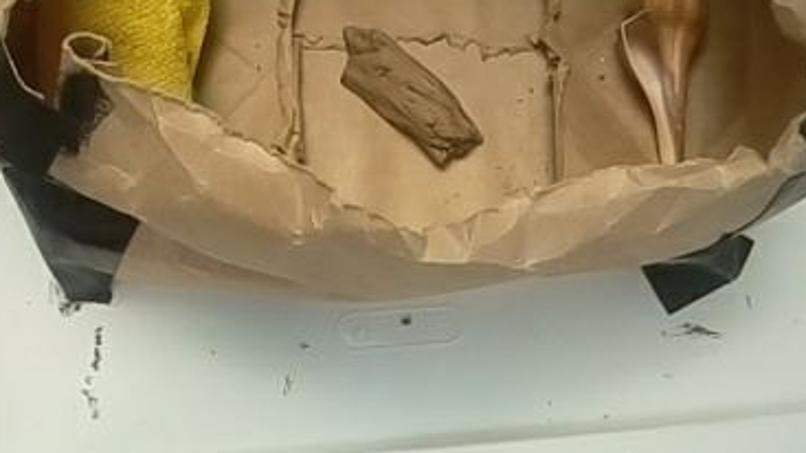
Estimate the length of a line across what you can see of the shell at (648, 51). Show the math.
True size ≈ 2.8 cm
Edge pixels: (622, 47), (693, 58)
Size in the image = √((693 − 622)² + (58 − 47)²) = 72 px
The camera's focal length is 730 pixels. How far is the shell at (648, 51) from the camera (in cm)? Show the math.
Distance from the camera = focal length × true size ÷ size in the image = 730 × 2.8 ÷ 72 = 28.4 cm
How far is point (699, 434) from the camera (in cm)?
28.8
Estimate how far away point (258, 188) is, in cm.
16.1
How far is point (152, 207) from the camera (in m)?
0.17
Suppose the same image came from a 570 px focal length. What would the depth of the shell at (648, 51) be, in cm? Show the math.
Distance from the camera = focal length × true size ÷ size in the image = 570 × 2.8 ÷ 72 = 22.2 cm
